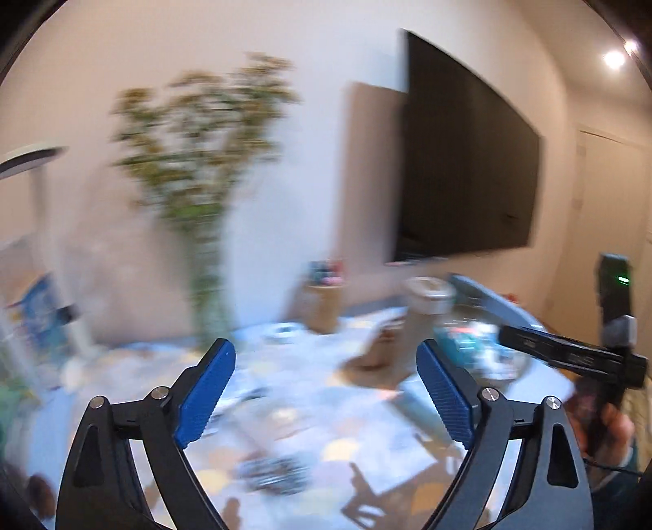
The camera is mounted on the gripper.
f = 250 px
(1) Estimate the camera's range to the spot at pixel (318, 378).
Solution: Approximately 42.6 cm
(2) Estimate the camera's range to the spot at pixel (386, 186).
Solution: Approximately 58.3 cm
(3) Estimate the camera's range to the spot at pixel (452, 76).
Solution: Approximately 43.1 cm
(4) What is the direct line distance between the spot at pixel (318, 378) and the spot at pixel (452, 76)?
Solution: Approximately 77.6 cm
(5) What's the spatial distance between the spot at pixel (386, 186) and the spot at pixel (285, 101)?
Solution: Approximately 31.6 cm
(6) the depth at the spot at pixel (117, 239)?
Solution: Approximately 36.5 cm
